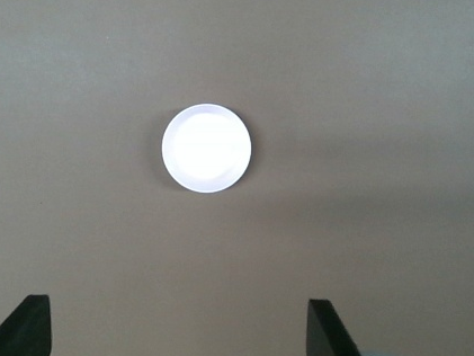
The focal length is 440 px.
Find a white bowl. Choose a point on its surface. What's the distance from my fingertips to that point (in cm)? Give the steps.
Where the fingertips would meet: at (179, 324), depth ~ 16.4 cm
White bowl: at (207, 142), depth ~ 61.6 cm
Forward = object depth - fingertip depth = 61.6 - 16.4 = 45.2 cm
Right of the fingertips ~ 1.1 cm
Down from the fingertips ~ -8.6 cm
Straight-line distance = sqrt(forward**2 + right**2 + down**2) = sqrt(45.2**2 + 1.1**2 + (-8.6)**2) = 46.0 cm
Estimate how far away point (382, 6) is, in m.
0.598
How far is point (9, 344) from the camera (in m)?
0.121
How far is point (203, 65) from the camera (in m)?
0.609
